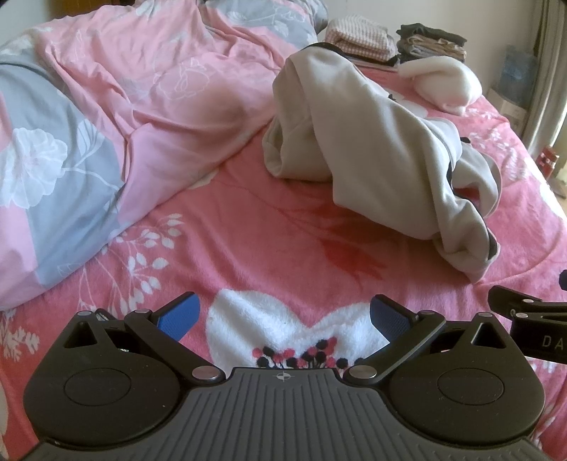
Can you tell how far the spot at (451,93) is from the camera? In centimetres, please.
45.3 cm
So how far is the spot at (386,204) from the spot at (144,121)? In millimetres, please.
322 mm
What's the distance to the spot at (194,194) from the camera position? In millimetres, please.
341 mm
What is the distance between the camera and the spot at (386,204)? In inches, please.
9.8 in
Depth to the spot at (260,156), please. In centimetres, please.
38.3 cm
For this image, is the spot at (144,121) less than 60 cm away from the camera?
yes
